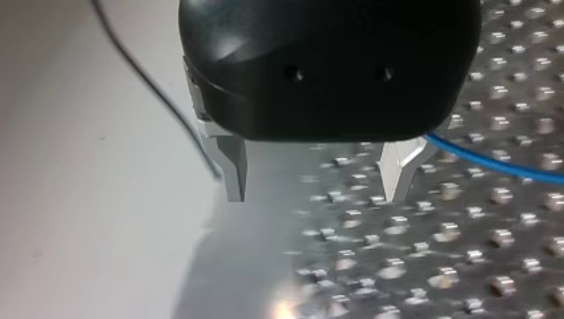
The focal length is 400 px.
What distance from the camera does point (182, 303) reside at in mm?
186

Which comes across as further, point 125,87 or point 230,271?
point 125,87

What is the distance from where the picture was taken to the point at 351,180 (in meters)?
0.20

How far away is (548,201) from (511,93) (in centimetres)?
6.0

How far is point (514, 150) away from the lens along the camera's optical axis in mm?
183

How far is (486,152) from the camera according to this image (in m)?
0.19

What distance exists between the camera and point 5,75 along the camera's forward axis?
0.35 m

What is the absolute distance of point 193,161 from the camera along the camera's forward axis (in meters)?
0.23

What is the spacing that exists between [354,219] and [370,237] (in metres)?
0.01

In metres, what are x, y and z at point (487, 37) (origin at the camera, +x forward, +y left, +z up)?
(0.223, -0.110, 0.074)

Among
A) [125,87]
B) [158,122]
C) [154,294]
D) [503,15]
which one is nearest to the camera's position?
[154,294]

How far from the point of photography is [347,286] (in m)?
0.17

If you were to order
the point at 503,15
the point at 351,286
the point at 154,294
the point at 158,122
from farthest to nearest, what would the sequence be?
the point at 158,122
the point at 503,15
the point at 154,294
the point at 351,286

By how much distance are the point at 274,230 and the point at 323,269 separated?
0.03 metres

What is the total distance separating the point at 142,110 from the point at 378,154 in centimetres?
16.1

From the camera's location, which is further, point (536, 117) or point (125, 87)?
point (125, 87)

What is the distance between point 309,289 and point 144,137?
0.15 metres

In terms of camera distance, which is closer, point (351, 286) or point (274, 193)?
point (351, 286)

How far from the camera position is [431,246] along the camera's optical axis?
17.1 cm

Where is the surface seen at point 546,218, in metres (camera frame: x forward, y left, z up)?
(0.165, -0.106, -0.019)

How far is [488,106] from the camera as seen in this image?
19.9 centimetres

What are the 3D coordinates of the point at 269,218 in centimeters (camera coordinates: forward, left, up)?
(19.7, 0.8, -2.3)
